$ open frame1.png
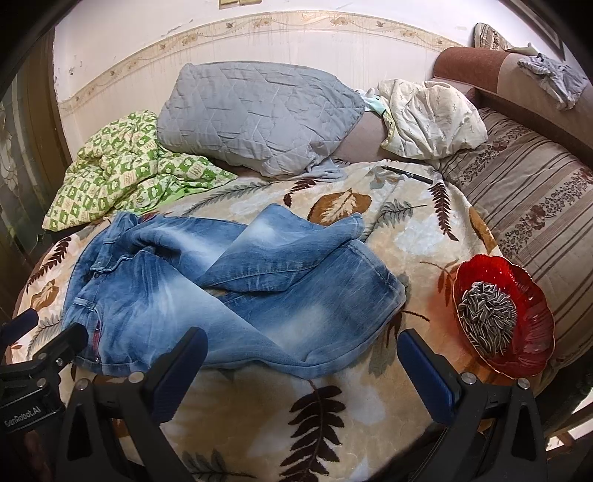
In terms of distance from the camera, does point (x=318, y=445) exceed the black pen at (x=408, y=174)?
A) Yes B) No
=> B
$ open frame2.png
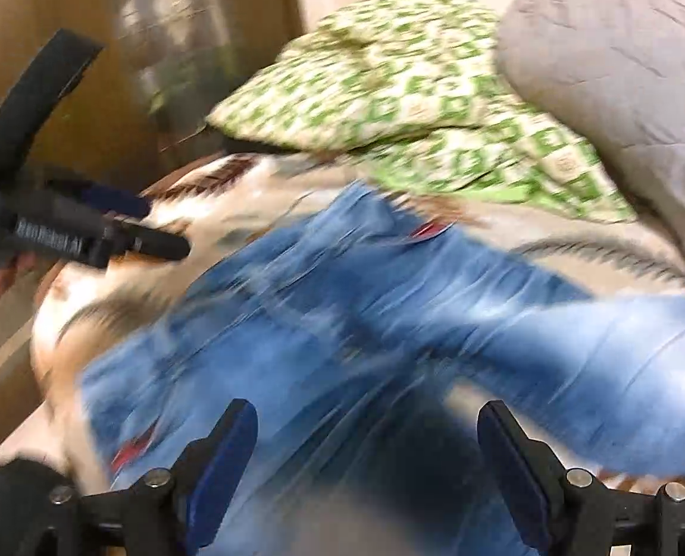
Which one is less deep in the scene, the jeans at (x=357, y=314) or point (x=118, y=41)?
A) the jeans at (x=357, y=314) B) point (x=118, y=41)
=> A
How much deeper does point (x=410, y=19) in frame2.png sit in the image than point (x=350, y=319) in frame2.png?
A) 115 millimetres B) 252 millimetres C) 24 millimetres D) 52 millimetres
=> B
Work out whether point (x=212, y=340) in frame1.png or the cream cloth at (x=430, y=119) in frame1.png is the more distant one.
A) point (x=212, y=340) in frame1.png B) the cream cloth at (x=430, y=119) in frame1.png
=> B
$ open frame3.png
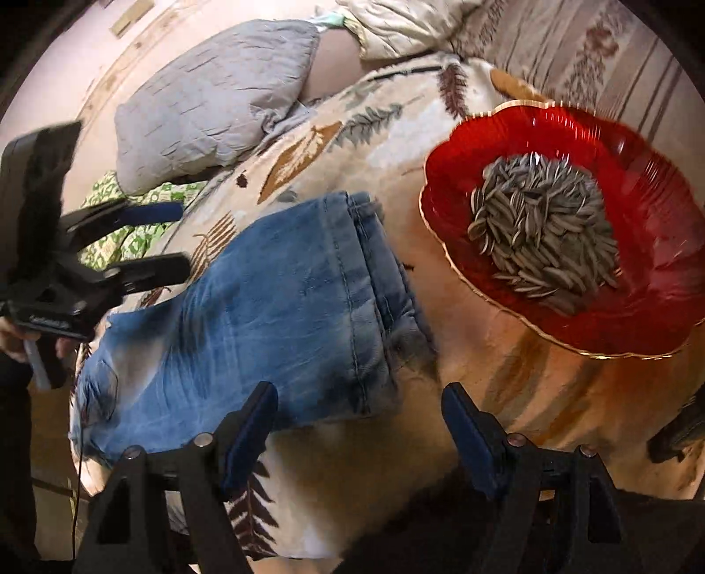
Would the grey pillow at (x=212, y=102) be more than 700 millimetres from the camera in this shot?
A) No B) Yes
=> A
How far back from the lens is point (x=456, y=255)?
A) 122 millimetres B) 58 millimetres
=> A
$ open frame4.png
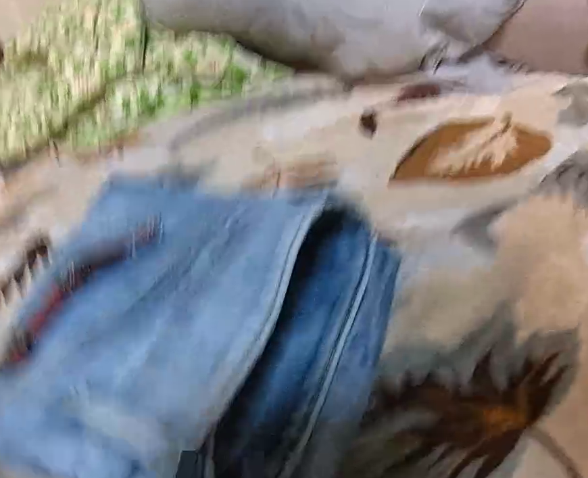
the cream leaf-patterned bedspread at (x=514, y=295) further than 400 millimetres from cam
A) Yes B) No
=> B
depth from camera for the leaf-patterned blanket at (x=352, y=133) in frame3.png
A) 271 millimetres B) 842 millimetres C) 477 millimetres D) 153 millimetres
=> A
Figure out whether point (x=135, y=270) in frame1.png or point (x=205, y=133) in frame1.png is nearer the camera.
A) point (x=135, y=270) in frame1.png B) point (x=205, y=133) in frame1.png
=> A
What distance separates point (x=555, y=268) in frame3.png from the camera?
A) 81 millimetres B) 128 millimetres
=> B
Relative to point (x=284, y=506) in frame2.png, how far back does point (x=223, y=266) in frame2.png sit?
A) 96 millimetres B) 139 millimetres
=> B
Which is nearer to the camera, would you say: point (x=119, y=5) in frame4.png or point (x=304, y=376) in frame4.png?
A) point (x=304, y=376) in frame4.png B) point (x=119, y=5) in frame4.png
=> A
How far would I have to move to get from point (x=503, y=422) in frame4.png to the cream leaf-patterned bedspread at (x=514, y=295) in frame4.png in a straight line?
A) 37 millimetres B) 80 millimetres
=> B
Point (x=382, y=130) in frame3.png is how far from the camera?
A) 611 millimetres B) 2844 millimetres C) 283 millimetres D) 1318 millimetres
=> C
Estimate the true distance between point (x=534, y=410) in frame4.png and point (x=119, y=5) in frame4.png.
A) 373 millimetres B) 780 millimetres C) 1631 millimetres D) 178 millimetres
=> B
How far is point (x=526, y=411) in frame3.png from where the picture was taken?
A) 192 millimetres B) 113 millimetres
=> B
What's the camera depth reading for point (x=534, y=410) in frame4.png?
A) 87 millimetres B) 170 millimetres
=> B
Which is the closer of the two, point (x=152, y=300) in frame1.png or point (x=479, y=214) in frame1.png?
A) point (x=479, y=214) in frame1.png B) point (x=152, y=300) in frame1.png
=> B
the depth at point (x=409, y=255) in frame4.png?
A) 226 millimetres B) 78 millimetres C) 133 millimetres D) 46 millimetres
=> A
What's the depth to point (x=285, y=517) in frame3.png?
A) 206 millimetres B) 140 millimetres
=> B
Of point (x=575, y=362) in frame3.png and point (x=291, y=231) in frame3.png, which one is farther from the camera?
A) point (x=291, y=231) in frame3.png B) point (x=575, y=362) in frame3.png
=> A
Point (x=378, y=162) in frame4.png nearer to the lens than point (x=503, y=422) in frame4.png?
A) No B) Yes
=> A
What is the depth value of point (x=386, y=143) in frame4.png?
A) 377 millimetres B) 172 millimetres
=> A
